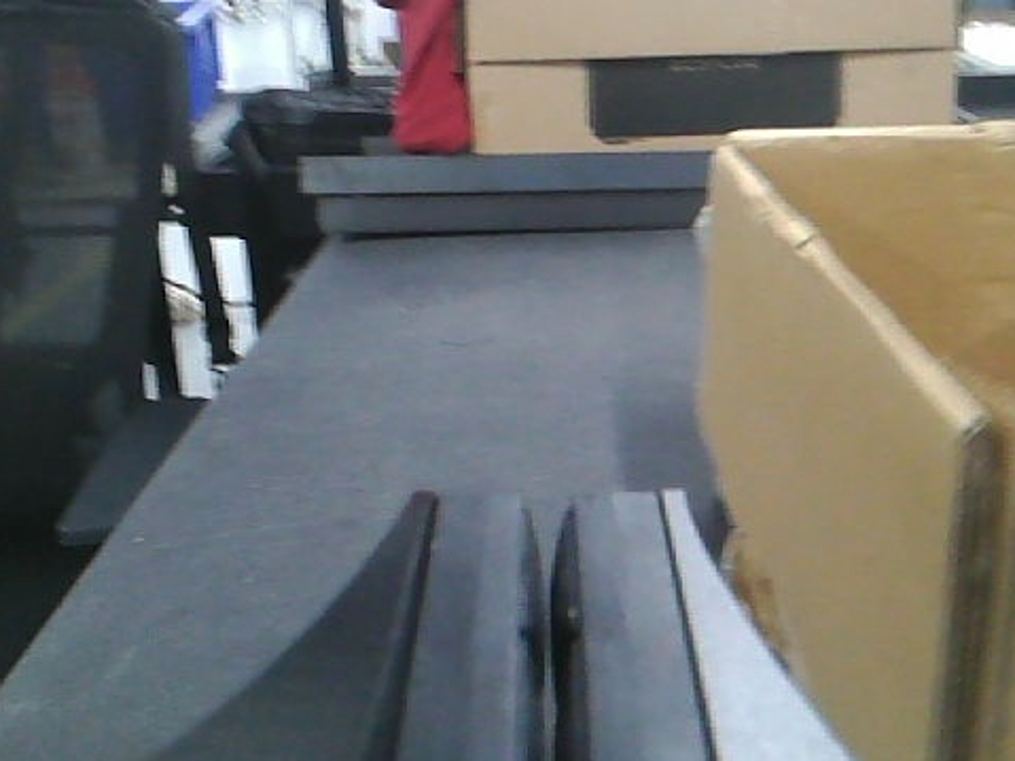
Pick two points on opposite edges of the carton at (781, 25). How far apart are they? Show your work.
Physical size ≈ 44.6 cm
Endpoints: (464, 38), (955, 19)
Size in pixels = sqrt((955 - 464)^2 + (38 - 19)^2) = 491 px
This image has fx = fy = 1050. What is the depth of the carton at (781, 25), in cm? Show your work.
Distance from the camera = focal length * physical size / size in pixels = 1050 * 44.6 / 491 = 95.4 cm
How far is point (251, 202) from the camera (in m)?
1.29
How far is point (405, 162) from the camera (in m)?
0.96
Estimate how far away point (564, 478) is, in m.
0.58
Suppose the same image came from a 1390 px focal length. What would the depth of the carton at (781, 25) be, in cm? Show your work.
Distance from the camera = focal length * physical size / size in pixels = 1390 * 44.6 / 491 = 126.3 cm
